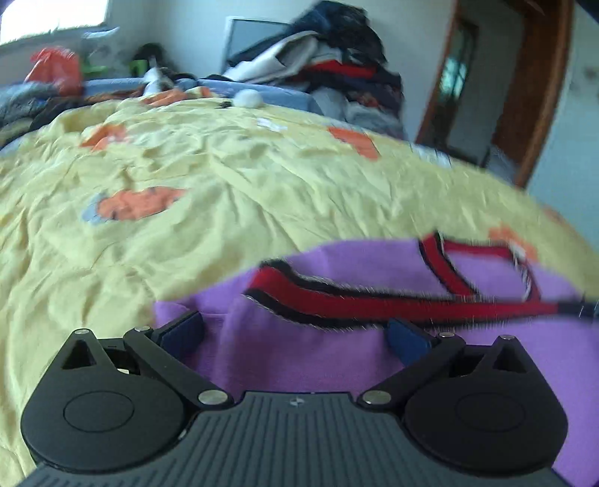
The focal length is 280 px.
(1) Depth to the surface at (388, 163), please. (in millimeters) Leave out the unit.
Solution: 410
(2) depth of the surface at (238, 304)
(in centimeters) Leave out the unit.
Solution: 13.9
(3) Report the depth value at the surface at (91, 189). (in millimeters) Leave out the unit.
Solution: 207
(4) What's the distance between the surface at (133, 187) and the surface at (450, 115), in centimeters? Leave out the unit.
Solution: 416.7
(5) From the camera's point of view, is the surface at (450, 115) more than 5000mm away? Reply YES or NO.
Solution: NO
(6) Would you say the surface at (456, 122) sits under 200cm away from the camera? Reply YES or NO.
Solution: NO
